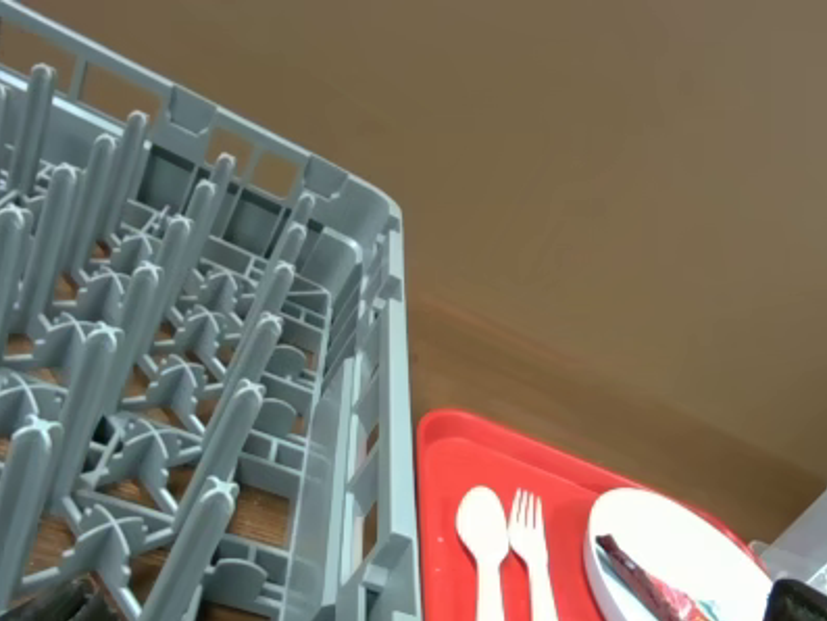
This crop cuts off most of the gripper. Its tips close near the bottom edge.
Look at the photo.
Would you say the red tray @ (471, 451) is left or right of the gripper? right
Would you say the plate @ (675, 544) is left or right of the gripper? right
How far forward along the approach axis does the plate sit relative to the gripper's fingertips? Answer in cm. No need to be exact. 31
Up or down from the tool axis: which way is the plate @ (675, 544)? down
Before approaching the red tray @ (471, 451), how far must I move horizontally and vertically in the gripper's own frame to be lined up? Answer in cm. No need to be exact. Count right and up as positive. (2, -17)
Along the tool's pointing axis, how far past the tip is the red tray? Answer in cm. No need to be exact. 32
